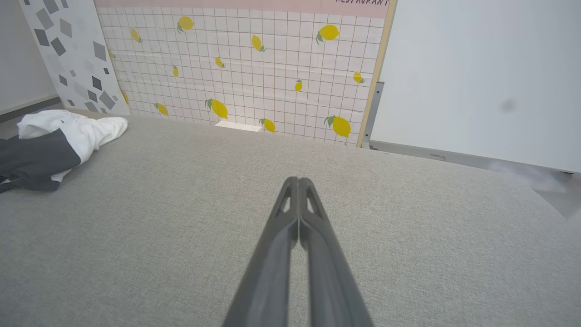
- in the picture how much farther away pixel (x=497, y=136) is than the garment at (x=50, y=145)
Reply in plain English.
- The depth offset of pixel (x=497, y=136) relative to the garment at (x=50, y=145) is 66.5 centimeters.
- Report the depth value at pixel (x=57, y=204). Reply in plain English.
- Looking through the camera, pixel (x=57, y=204) is about 30.5 centimeters away.
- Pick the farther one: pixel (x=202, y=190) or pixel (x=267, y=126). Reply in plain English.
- Between pixel (x=202, y=190) and pixel (x=267, y=126), the one lying at greater depth is pixel (x=267, y=126).
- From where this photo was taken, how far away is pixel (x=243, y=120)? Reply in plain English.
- The range from the camera to pixel (x=243, y=120) is 106.9 centimeters.
